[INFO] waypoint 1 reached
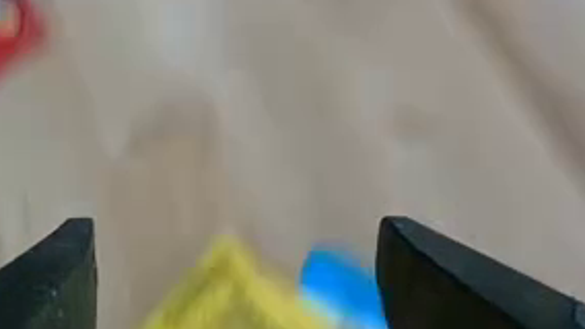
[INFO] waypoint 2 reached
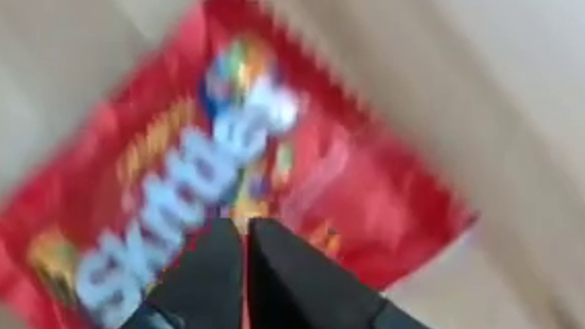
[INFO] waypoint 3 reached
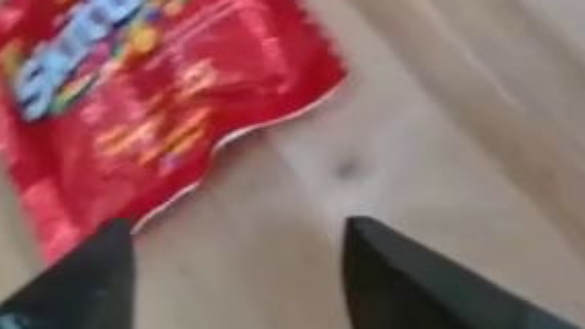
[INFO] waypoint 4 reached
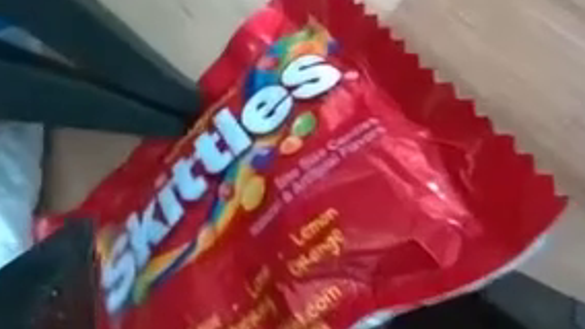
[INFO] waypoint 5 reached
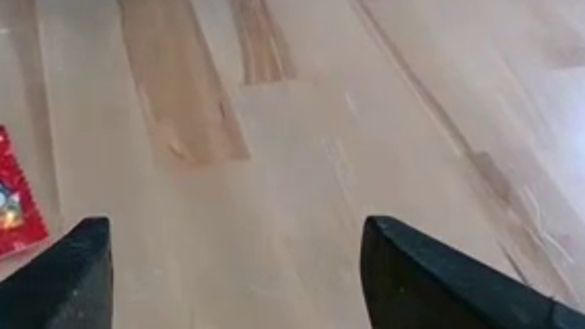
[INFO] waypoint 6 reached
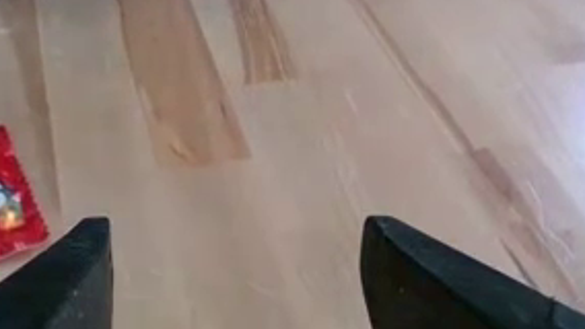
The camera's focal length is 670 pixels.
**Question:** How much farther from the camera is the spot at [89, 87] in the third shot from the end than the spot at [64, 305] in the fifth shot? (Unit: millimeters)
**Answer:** 49 mm.

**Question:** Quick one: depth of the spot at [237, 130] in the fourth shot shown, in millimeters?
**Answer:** 116 mm.

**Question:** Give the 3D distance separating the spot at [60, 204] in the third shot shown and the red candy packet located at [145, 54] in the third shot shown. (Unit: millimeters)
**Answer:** 41 mm.

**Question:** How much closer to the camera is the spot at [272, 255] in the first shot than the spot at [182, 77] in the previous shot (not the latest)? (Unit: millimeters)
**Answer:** 124 mm.

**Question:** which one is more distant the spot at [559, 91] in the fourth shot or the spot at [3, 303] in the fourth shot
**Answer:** The spot at [559, 91] in the fourth shot.

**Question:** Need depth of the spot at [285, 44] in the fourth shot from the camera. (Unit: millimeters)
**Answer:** 121 mm.

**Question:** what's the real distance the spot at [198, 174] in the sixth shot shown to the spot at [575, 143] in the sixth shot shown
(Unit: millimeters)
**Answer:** 180 mm.

